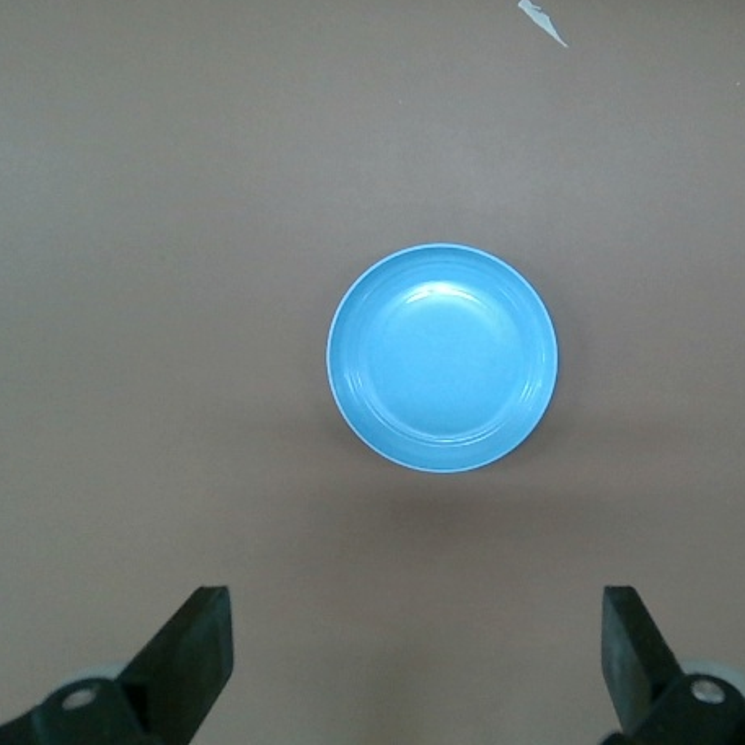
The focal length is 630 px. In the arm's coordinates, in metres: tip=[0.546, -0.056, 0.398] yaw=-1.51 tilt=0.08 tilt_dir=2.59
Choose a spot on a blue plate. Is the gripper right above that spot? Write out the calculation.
Blue plate: at (440, 349)
Going straight down, the gripper lands at: (466, 362)
Gap right in the picture ≈ -0.023 m
Gap up in the picture ≈ 0.012 m
Picture right, in the arm's axes = (cos(yaw), sin(yaw)) = (cos(-1.51), sin(-1.51)) = (0.061, -0.998)
Picture up, in the arm's axes = (-sin(yaw), cos(yaw)) = (0.998, 0.061)
Move = gap right × picture right + gap up × picture up = -0.023 × (0.061, -0.998) + 0.012 × (0.998, 0.061) = (0.011, 0.024) m
New position = tip + move = (0.546, -0.056) + (0.011, 0.024) = (0.557, -0.032) m
Length of the move = √(0.011² + 0.024²) = 0.026 m
Lined up (within 0.02 m)? 0.026 ≥ 0.02, so no
